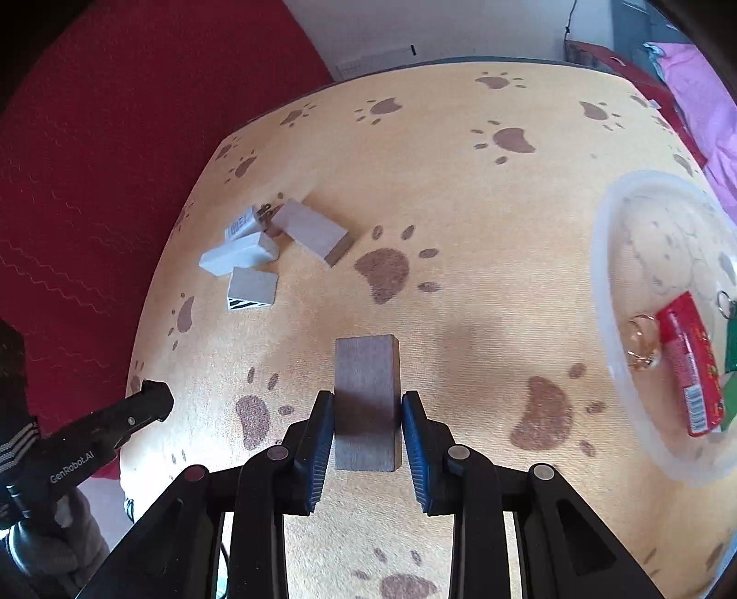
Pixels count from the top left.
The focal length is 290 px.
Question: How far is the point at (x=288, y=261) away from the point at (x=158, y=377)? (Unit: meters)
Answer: 0.229 m

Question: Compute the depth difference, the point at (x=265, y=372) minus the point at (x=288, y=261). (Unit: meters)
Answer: -0.035 m

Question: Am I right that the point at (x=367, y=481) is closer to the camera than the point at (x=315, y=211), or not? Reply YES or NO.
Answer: YES

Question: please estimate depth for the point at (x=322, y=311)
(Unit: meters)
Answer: 0.214 m

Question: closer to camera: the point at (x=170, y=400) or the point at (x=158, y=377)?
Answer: the point at (x=170, y=400)

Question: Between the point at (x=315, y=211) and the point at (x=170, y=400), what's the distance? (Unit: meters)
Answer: 0.207 m

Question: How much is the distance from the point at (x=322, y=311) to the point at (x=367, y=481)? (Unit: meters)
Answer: 0.126 m

